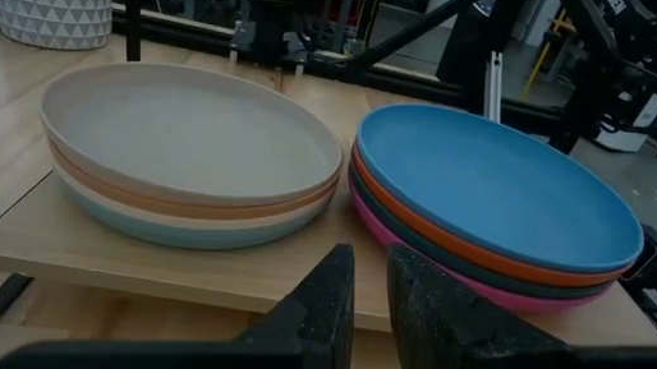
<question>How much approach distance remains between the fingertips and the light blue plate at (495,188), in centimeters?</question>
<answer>23.9 cm in the pointing direction.</answer>
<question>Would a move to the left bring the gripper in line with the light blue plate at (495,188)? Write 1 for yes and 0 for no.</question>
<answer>0</answer>
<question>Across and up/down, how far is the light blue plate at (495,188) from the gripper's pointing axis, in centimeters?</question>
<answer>It's 12.3 cm to the right and 6.1 cm down.</answer>
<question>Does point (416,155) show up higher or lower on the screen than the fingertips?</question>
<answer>In the image, point (416,155) appears higher than the fingertips.</answer>
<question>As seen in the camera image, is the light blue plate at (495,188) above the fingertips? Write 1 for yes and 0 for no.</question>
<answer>1.</answer>
